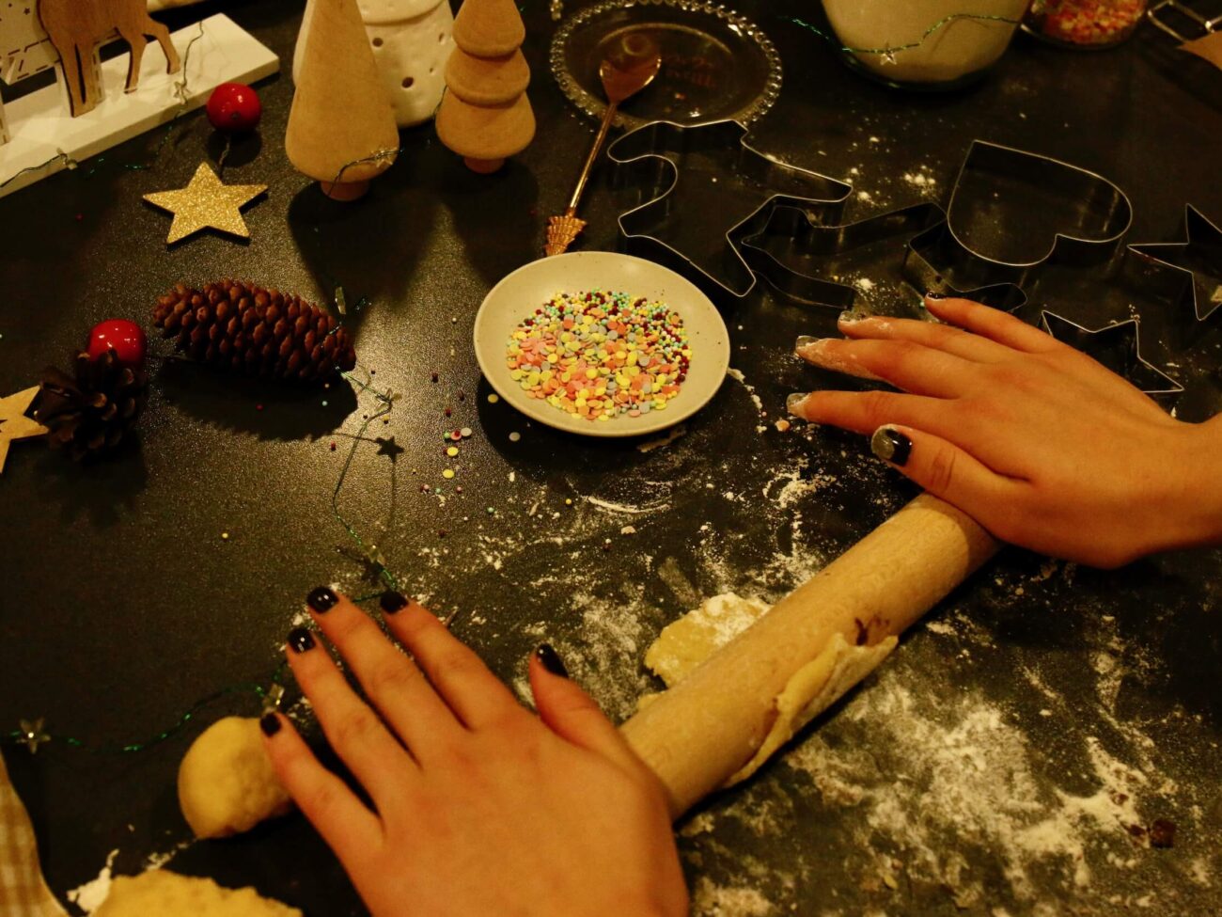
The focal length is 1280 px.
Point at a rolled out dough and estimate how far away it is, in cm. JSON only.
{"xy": [795, 689], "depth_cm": 44.8}
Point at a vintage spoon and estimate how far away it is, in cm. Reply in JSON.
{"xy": [618, 88], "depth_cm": 65.8}
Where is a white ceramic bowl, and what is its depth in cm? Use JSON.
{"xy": [605, 279], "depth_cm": 58.1}
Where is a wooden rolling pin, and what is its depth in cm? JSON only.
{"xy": [794, 637], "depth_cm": 45.5}
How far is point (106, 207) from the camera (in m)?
0.593
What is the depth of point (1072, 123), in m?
0.720
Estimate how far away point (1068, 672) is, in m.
0.495
